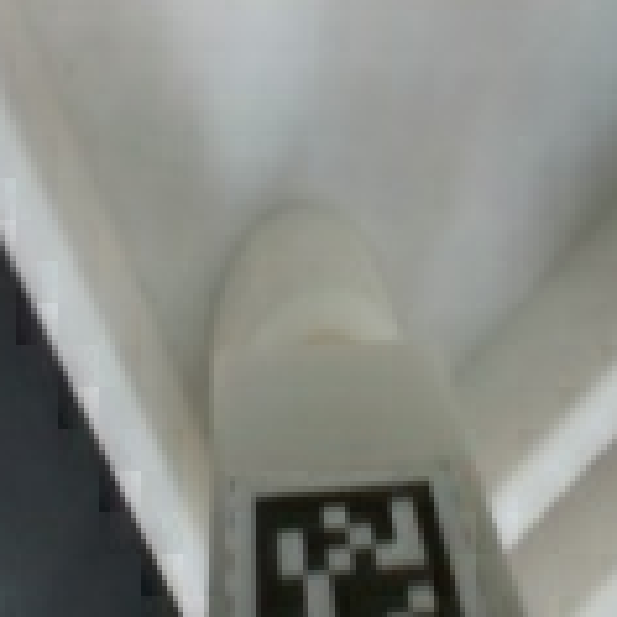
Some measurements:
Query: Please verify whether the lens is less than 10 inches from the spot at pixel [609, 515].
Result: Yes.
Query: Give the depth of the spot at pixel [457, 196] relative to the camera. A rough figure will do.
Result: 6 inches.
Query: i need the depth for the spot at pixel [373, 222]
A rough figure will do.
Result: 6 inches.
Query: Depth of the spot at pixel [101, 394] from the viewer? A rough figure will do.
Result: 5 inches.
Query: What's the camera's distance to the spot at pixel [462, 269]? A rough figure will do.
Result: 6 inches.
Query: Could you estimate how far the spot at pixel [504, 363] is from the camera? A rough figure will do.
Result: 6 inches.
